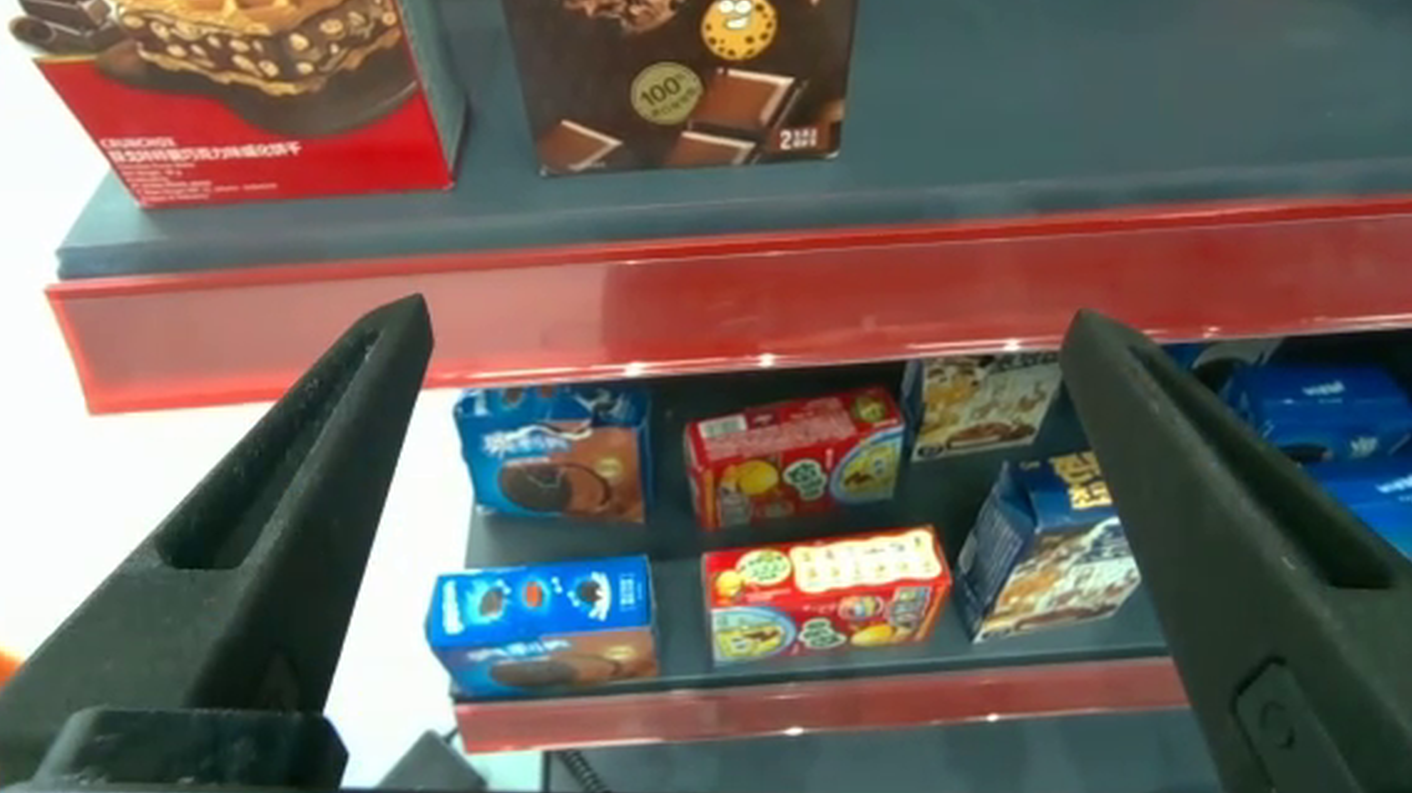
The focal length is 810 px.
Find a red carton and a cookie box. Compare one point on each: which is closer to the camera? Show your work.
Red carton: at (789, 458), depth ≈ 52.3 cm
Cookie box: at (834, 592), depth ≈ 45.5 cm
Depths: 45.5 < 52.3
Answer: cookie box
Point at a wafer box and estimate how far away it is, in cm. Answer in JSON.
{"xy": [229, 41], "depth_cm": 18.3}
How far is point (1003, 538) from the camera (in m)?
0.436
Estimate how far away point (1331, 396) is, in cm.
48.3
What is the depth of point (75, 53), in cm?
18.2
